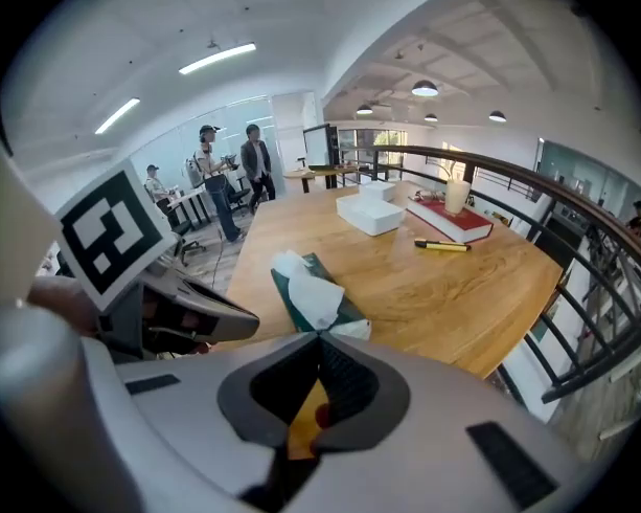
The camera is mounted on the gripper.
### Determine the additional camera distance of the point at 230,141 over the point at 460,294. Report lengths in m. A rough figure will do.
2.5 meters

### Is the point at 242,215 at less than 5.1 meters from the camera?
Yes

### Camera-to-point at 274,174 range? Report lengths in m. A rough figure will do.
3.4 meters

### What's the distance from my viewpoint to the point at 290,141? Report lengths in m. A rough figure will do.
4.2 meters

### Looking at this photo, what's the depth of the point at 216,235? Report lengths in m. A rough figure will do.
2.5 meters

